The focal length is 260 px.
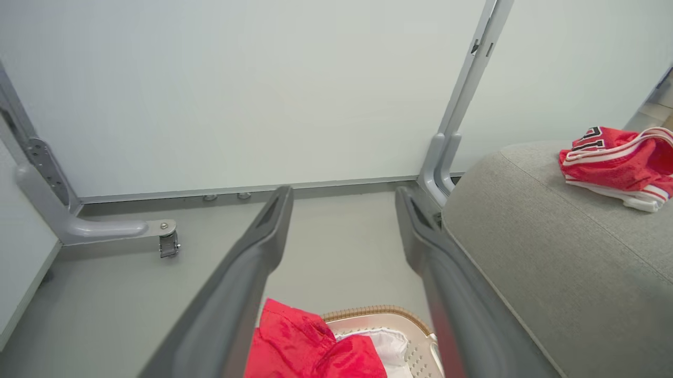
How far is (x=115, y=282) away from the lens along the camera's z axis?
541 mm

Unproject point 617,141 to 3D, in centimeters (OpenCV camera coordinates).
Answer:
(43.4, -9.0, 36.9)

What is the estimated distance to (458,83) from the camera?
71.3 centimetres

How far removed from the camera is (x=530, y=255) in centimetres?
44.1

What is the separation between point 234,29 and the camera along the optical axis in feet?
1.625

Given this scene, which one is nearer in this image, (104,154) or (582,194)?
(582,194)

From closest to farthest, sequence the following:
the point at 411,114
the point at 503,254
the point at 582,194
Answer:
the point at 582,194, the point at 503,254, the point at 411,114

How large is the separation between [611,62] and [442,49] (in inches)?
27.90

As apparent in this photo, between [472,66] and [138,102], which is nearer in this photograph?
[138,102]

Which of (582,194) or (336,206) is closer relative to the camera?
(582,194)

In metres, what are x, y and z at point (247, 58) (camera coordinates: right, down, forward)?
(-0.190, -0.300, 0.533)

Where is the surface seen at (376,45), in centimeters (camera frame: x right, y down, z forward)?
(9.1, -36.1, 58.8)

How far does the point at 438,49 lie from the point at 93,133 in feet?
2.738

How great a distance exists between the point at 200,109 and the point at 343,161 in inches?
15.59

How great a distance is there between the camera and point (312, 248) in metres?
0.690

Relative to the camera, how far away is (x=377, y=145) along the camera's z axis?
0.768 m

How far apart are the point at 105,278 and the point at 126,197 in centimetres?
21.4

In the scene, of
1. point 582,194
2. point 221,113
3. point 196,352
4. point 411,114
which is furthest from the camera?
point 411,114

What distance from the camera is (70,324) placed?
18.13 inches

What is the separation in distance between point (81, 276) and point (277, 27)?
69.6 centimetres

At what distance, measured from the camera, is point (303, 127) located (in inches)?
26.20

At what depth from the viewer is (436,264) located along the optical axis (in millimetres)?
79

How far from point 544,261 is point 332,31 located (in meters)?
0.607
